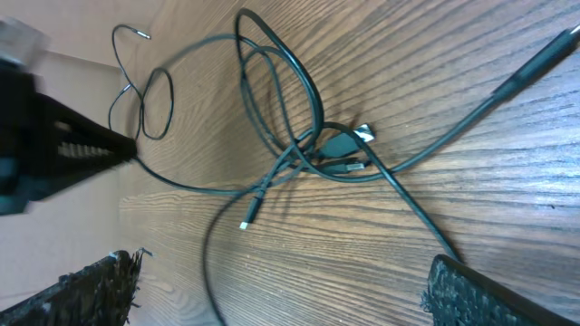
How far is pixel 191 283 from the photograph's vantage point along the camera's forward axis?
42.8cm

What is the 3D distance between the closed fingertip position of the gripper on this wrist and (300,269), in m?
0.168

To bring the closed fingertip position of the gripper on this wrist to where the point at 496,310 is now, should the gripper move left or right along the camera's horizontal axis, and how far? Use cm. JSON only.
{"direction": "right", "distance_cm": 4.7}

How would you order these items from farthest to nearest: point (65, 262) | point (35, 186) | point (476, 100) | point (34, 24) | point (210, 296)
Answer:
point (65, 262) → point (34, 24) → point (210, 296) → point (35, 186) → point (476, 100)

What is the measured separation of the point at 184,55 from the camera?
19.04 inches

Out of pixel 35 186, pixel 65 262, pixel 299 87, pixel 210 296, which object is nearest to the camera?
pixel 35 186

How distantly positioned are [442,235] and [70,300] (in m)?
0.168

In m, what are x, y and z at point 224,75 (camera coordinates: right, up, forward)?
(-0.080, 0.109, 0.373)

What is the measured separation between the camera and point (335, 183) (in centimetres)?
22.6

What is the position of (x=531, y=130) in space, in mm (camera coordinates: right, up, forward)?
(114, 14, 136)

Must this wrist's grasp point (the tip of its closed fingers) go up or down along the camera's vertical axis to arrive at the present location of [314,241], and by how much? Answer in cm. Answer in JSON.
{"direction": "down", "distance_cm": 3.0}

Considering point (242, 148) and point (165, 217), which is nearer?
point (242, 148)

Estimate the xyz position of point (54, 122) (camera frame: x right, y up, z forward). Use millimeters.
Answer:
(-166, 28, 207)

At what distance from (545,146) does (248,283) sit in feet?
0.909

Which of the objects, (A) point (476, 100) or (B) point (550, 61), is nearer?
(B) point (550, 61)

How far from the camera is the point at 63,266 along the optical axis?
2.514ft

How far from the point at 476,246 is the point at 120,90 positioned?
979 millimetres

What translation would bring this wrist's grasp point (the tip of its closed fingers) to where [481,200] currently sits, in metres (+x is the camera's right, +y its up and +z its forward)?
(0.100, 0.015, 0.055)

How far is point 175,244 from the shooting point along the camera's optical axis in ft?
1.582

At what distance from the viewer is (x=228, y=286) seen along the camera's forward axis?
345 mm

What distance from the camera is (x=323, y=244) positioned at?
233 mm

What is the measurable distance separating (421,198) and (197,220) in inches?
12.88

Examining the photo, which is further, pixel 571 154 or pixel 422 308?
pixel 422 308

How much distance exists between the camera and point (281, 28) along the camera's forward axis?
11.19 inches

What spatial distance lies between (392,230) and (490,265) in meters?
0.055

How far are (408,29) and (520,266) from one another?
145 mm

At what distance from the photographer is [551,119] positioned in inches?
5.13
